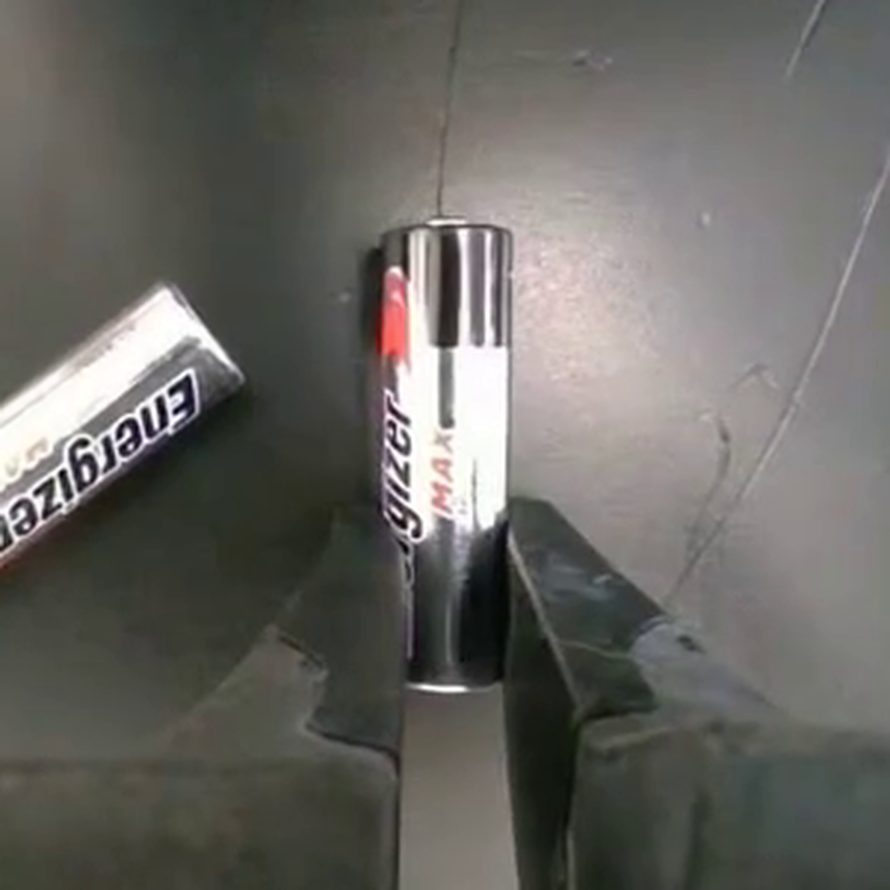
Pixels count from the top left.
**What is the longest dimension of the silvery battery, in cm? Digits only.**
4.7

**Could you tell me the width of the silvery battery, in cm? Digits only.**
1.3

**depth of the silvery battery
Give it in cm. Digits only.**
9.8

